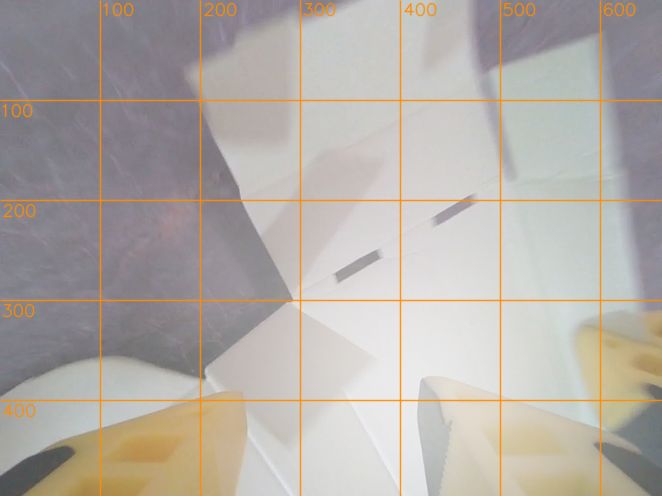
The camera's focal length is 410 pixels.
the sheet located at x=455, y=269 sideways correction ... Right 51 millimetres
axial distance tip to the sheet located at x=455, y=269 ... 78 millimetres
